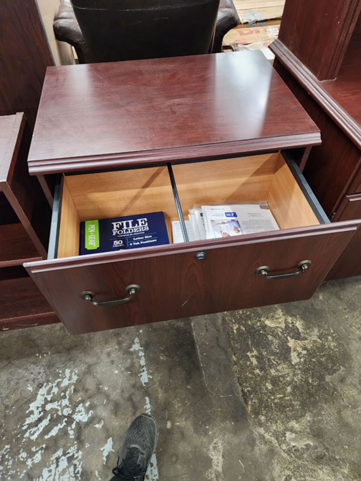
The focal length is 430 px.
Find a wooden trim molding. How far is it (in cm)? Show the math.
Pixel: (172, 155)
Endpoints: (30, 169), (319, 138)
Size in pixels = sqrt((319 - 30)^2 + (169 - 138)^2) = 291 px
Actual size: about 90.0 cm
Depth = focal length * actual size / size in pixels = 430 * 90.0 / 291 = 133.0 cm
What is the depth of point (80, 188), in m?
1.615
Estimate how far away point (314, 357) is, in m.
1.819
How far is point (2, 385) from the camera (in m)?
1.760
